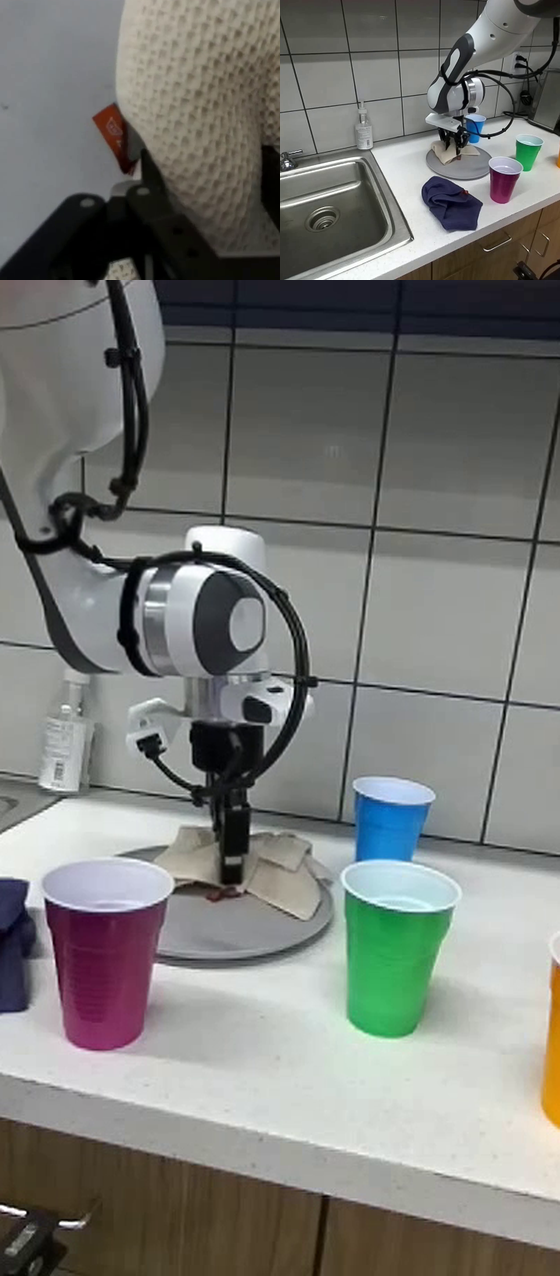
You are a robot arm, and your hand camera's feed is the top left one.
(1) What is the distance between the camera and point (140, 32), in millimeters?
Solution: 130
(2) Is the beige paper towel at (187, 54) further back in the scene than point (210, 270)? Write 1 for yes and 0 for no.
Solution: 1
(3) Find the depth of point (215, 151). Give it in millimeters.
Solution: 134
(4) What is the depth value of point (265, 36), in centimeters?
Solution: 13.0
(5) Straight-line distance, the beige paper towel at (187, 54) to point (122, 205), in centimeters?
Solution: 5.6
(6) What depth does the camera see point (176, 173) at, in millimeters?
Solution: 139
